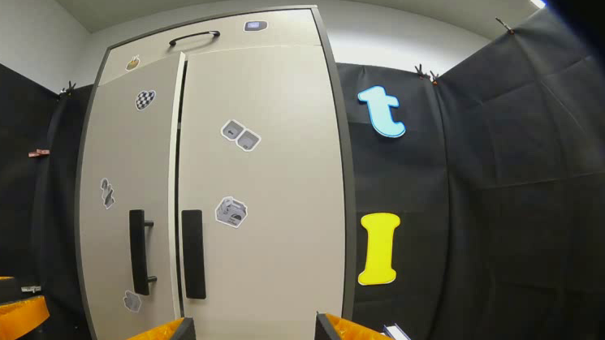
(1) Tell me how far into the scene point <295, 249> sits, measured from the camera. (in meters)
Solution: 0.364 m.
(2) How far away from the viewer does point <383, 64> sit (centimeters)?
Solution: 132.4 cm.
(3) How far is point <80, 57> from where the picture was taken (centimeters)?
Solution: 122.7 cm.
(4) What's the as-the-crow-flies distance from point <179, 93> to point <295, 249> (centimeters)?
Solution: 37.4 cm.
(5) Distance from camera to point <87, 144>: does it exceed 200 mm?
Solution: Yes.
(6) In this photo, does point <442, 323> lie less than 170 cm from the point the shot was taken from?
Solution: Yes.
